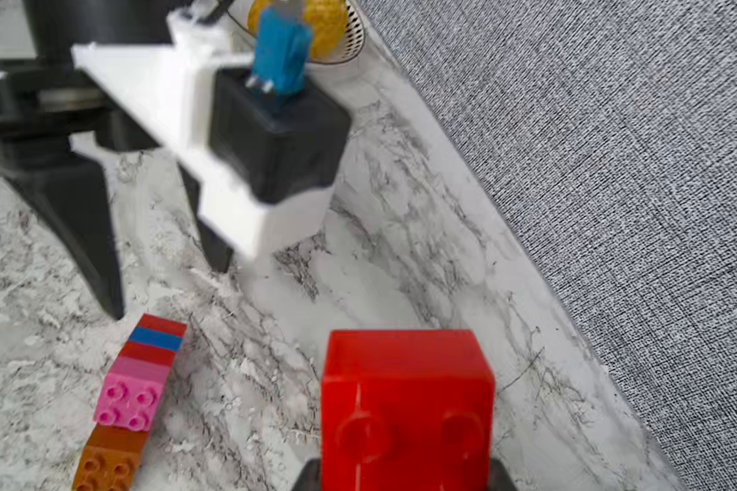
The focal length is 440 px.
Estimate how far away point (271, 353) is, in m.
0.38
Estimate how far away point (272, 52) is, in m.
0.13
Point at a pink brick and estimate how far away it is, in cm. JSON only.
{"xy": [131, 392], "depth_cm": 26.3}
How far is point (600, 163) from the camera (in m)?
0.55
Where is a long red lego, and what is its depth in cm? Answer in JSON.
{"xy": [409, 385], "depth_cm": 7.8}
